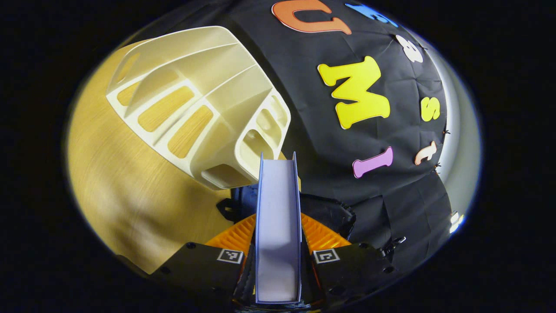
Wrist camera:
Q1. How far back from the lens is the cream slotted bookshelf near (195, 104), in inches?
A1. I'd say 11.0 inches.

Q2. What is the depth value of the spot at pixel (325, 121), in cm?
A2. 56.9 centimetres from the camera.

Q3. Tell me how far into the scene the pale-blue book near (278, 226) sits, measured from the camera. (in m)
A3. 0.099 metres from the camera.

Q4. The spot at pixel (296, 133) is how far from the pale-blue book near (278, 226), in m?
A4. Roughly 0.560 metres.

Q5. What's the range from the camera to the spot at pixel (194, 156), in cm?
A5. Estimated at 24.6 centimetres.

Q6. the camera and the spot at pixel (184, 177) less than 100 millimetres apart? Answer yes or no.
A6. no

